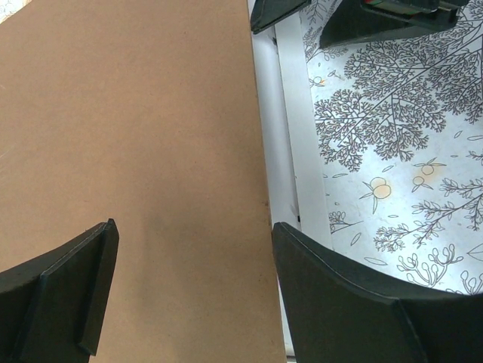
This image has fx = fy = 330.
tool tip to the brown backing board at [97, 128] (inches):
7.4
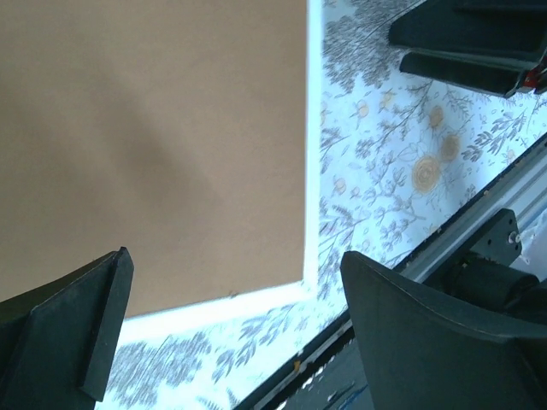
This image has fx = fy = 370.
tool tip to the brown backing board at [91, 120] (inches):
5.0
